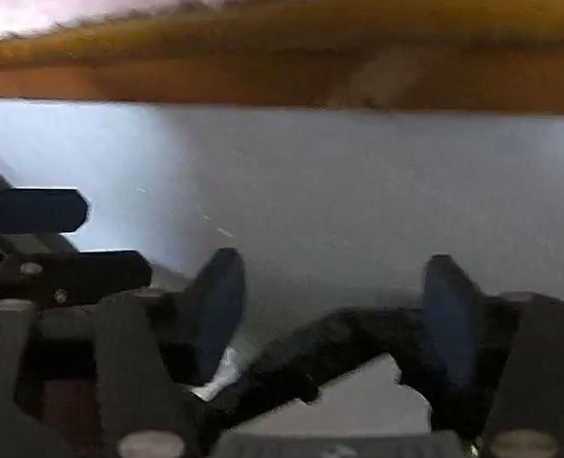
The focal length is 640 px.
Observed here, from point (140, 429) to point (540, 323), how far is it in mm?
54

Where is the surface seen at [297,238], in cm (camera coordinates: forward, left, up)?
(41.9, -1.0, -0.6)

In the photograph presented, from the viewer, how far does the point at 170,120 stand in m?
0.36

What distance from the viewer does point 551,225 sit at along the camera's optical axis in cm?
28.6

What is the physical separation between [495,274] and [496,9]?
22.5 cm

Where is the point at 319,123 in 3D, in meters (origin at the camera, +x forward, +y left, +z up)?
(0.293, -0.017, 0.049)

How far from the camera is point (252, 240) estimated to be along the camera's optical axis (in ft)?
1.49

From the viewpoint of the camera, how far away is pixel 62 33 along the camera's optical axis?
259 millimetres

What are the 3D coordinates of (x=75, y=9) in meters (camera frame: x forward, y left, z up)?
(0.249, 0.089, 0.089)

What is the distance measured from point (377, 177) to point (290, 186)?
6.4 cm

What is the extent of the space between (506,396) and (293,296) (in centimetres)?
46.1

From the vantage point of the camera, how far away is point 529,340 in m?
0.08

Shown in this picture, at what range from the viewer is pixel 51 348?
85 mm

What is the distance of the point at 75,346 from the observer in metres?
0.09

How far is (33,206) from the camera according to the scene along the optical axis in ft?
0.84

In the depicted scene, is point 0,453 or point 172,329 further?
point 172,329

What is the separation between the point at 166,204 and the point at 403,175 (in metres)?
0.23

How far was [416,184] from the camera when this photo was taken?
305mm

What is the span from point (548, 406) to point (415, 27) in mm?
127

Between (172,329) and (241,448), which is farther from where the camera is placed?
(172,329)
